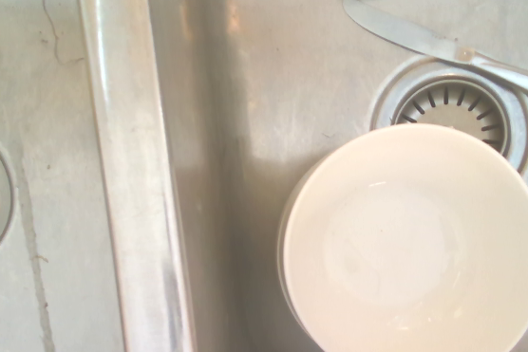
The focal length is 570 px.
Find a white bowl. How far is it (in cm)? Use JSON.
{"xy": [413, 252], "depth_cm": 37.5}
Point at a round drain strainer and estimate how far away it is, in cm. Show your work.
Pixel: (458, 104)
Edges: (409, 95), (506, 123)
Apparent size = √((506 − 409)² + (123 − 95)²) = 101 px
Real size ≈ 7.2 cm
Distance = focal length × real size ÷ apparent size = 570 × 7.2 ÷ 101 = 40.6 cm
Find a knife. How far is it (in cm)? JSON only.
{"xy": [401, 31], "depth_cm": 41.7}
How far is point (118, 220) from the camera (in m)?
0.23
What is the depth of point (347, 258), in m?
0.38
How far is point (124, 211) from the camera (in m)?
0.23
